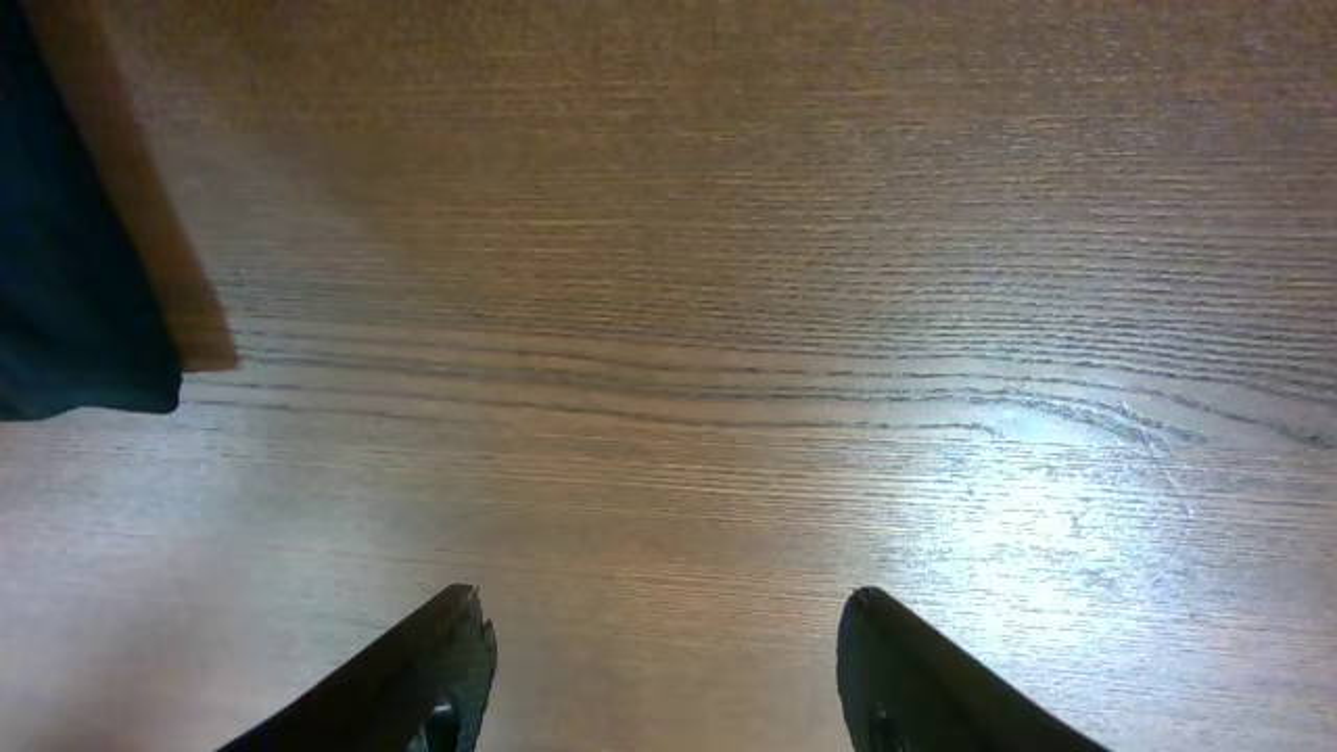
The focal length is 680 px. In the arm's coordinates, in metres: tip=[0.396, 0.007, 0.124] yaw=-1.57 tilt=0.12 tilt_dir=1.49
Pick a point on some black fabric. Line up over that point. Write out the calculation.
Black fabric: pixel (86, 345)
Where the gripper would land: (714, 314)
Gap right in the image ≈ -0.215 m
Gap up in the image ≈ -0.015 m
Image right, in the arm's axes = (cos(yaw), sin(yaw)) = (cos(-1.57), sin(-1.57)) = (0.001, -1.000)
Image up, in the arm's axes = (-sin(yaw), cos(yaw)) = (1.000, 0.001)
Move = gap right × image right + gap up × image up = -0.215 × (0.001, -1.000) + (-0.015) × (1.000, 0.001) = (-0.015, 0.215) m
Target = tip + move = (0.396, 0.007) + (-0.015, 0.215) = (0.381, 0.222) m
Length of the move = √((-0.015)² + 0.215²) = 0.216 m
Lined up to begin with (within 0.02 m)? 0.216 ≥ 0.02, so no
